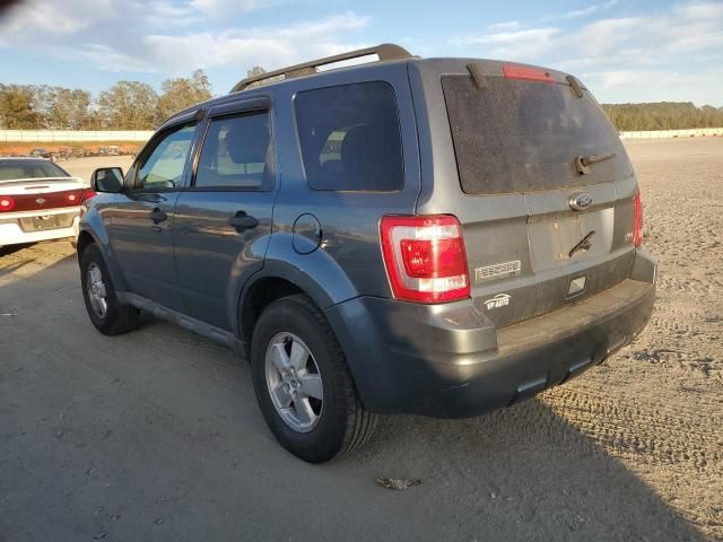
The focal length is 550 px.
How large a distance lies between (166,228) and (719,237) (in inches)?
282

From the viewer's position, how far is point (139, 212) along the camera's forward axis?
13.6 feet

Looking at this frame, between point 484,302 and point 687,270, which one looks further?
point 687,270

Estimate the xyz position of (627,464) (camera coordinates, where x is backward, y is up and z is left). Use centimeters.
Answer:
(-272, -96, -132)

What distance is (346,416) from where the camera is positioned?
2.64 m

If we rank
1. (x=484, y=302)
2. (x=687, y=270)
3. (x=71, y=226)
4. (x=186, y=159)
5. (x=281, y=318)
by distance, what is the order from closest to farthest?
(x=484, y=302) < (x=281, y=318) < (x=186, y=159) < (x=687, y=270) < (x=71, y=226)

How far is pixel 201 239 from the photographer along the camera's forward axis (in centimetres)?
348

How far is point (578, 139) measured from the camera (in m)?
2.87

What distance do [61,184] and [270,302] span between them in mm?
7198

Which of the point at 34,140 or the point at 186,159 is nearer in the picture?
the point at 186,159

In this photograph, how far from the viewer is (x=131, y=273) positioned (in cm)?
445

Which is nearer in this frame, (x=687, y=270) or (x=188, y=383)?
(x=188, y=383)

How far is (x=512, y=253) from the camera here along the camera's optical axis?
8.12 feet

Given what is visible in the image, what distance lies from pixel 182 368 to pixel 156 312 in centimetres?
48

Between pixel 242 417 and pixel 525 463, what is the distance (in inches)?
67.2

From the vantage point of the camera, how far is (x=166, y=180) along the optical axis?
158 inches

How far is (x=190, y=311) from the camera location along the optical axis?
12.5 ft

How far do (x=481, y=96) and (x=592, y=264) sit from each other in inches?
41.5

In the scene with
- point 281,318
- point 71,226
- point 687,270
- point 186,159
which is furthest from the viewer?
point 71,226

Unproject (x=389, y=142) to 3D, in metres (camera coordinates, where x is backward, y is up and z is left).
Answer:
(-2.46, 0.58, -0.12)

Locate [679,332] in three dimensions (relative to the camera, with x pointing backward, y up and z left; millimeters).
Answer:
(-4273, -479, -2474)

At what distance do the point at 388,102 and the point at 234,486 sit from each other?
2011mm

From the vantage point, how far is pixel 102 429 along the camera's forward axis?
11.0 ft
